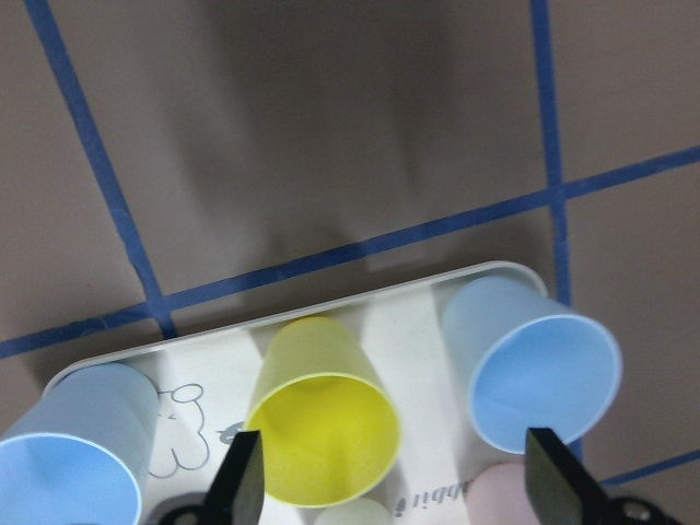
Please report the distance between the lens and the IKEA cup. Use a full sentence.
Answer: The depth at the IKEA cup is 27.6 cm.
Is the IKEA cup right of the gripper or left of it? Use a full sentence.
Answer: To grasp the IKEA cup, the jaws have to slide left.
